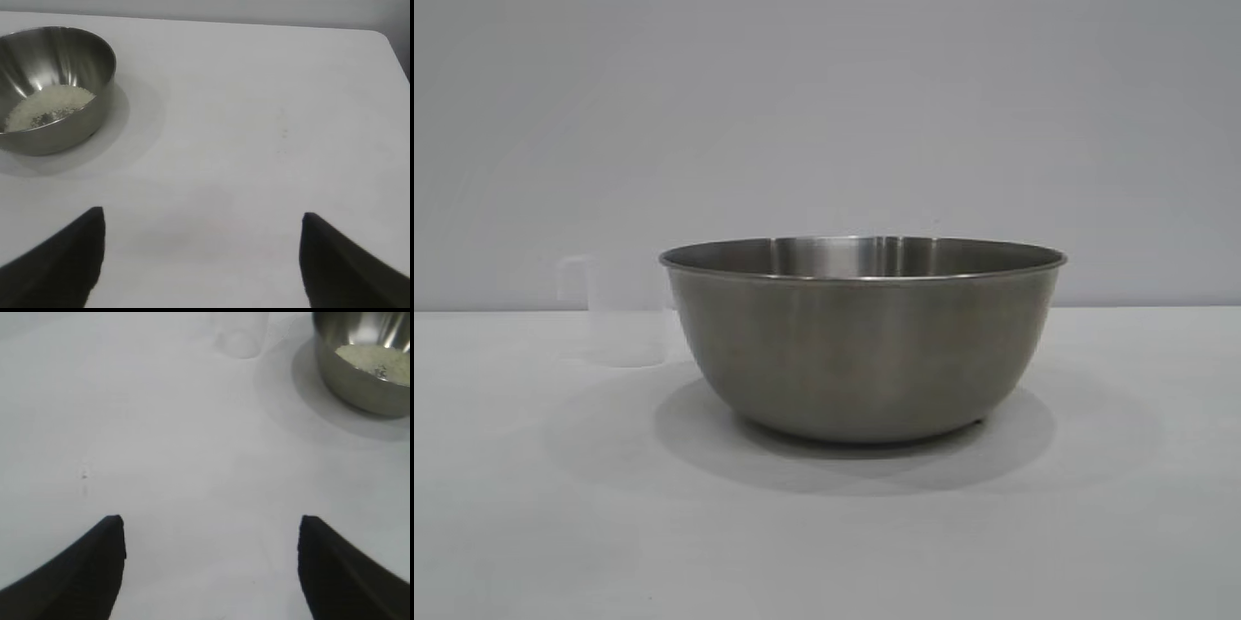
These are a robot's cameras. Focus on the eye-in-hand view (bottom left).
Q: what depth is the bowl @ column 375, row 386 at
In inches, please. Use a full sentence.
A: The distance from the camera to the bowl @ column 375, row 386 comes out to 15.0 in.
Q: Looking at this photo, is point column 317, row 355 or point column 354, row 516 farther from where the picture was taken? Use a full sentence.
A: Of point column 317, row 355 and point column 354, row 516, the one sitting further away is point column 317, row 355.
Q: how far is point column 161, row 531 from the bowl @ column 375, row 386 in real life
In inches, please. Use a full sentence.
A: The estimated distance from point column 161, row 531 to the bowl @ column 375, row 386 is 10.6 in.
Q: Less than 7 in from the camera: is that where point column 21, row 537 is?
A: no
Q: In terms of depth, which comes first from the camera: point column 161, row 531 or point column 39, row 322? Use a full sentence.
A: Between point column 39, row 322 and point column 161, row 531, the nearer to the camera turns out to be point column 161, row 531.
